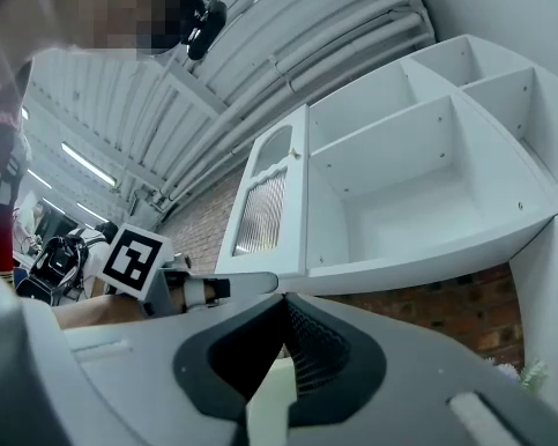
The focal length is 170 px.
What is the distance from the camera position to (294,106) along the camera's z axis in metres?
1.16

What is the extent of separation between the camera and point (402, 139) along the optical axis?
0.35 m

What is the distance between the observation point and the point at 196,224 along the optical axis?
1.77 metres

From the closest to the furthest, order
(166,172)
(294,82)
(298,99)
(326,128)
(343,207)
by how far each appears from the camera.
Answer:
(343,207) < (326,128) < (294,82) < (298,99) < (166,172)

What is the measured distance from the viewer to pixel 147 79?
1.23 meters

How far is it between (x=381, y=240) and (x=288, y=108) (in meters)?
1.20

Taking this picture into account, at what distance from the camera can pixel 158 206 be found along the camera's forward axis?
106.95 inches

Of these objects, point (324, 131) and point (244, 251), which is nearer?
point (244, 251)

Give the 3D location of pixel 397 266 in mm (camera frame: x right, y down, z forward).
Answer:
(168, 64, 215)

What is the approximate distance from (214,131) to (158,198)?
1.73m

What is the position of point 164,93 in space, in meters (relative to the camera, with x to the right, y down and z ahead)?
(-1.235, -1.348, 1.389)

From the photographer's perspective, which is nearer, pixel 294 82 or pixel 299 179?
pixel 299 179

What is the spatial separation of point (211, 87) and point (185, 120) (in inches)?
22.19

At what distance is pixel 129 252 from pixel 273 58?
1359mm

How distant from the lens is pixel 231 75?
4.137 ft

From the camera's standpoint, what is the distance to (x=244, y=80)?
1296mm

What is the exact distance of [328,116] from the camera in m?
0.61

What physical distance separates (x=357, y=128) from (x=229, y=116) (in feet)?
3.53

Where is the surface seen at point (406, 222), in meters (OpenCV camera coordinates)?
(0.355, 0.002, 0.420)

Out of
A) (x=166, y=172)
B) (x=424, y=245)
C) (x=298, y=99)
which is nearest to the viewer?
(x=424, y=245)

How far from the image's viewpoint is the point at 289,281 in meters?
0.34

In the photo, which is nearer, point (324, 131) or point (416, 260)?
point (416, 260)

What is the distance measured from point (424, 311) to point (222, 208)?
1.50 metres
